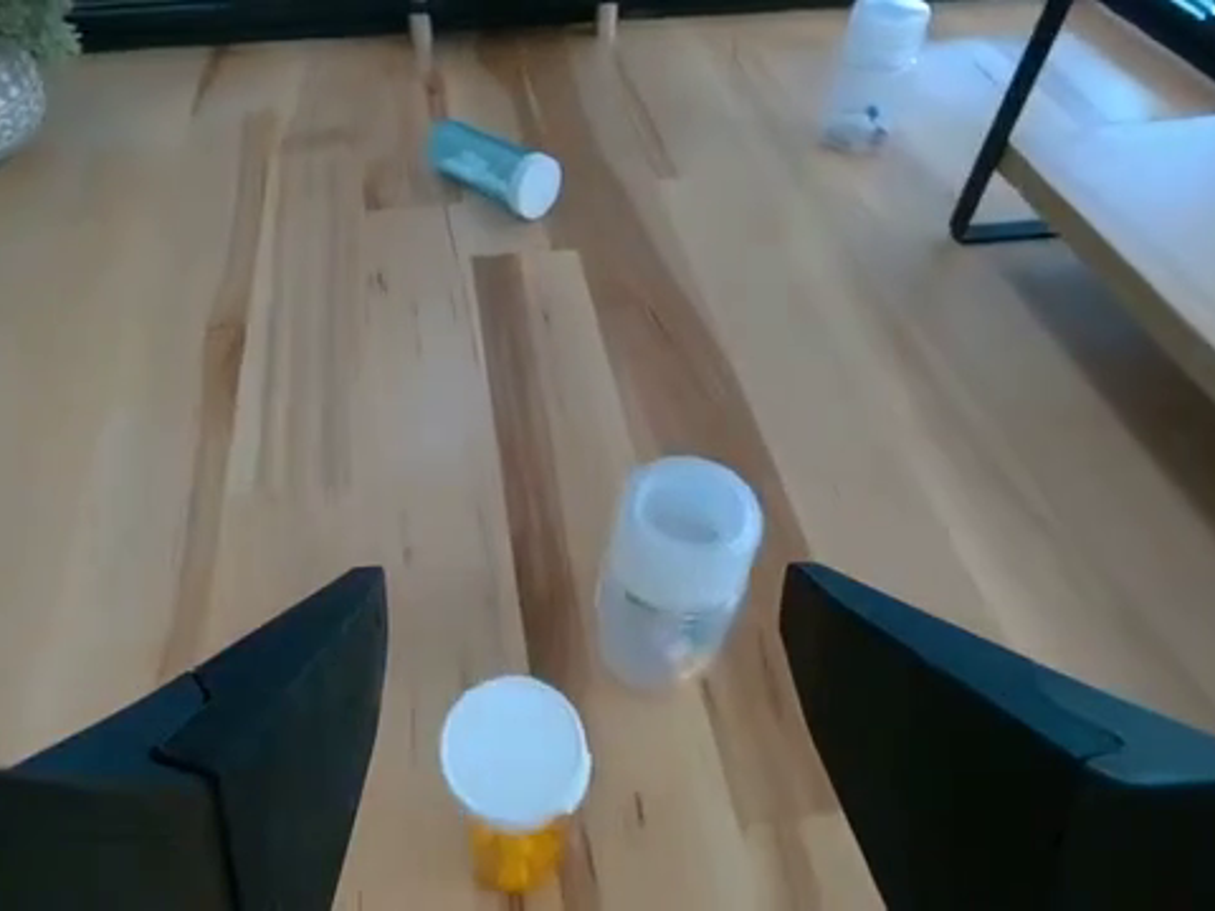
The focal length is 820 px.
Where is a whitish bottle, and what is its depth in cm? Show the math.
Position in the image: (674, 575)
Edge pixels: (603, 551), (745, 596)
Apparent size = sqrt((745 - 603)^2 + (596 - 551)^2) = 149 px
Physical size: about 3.3 cm
Distance = focal length * physical size / apparent size = 820 * 3.3 / 149 = 18.2 cm
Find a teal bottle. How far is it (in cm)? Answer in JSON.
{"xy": [492, 168], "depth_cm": 35.4}
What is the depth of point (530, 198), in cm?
34.9
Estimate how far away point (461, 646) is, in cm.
22.4
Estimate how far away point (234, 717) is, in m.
0.065
